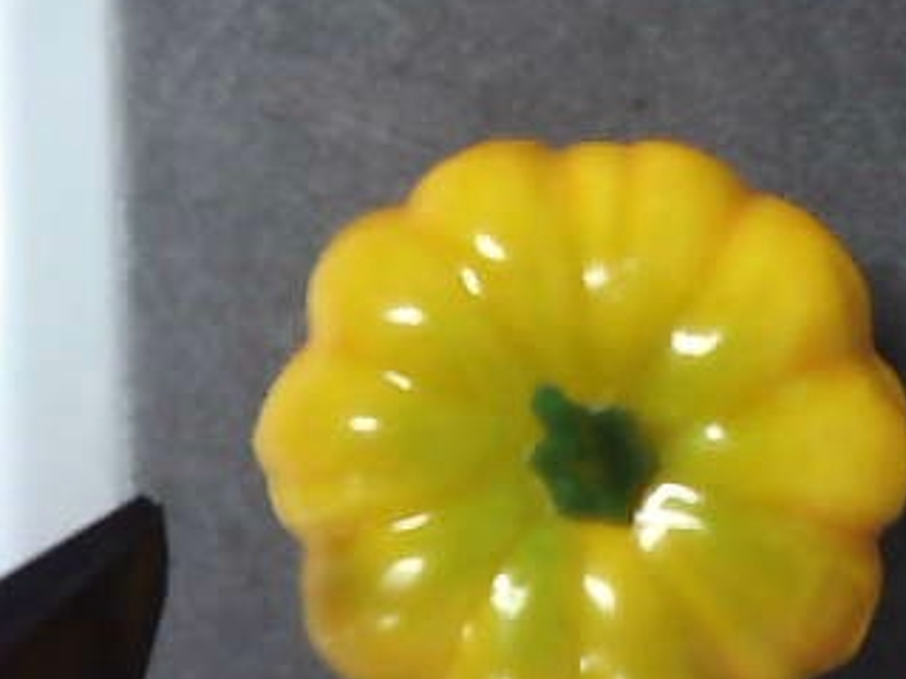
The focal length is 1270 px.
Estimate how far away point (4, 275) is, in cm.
19.5
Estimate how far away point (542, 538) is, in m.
0.131
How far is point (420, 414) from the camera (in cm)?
13.3
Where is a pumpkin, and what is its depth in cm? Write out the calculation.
Position in the image: (590, 456)
Edges: (300, 348), (882, 569)
Span in the image = sqrt((882 - 300)^2 + (569 - 348)^2) = 623 px
Real span ≈ 6.8 cm
Distance from the camera = focal length * real span / span in the image = 1270 * 6.8 / 623 = 13.9 cm
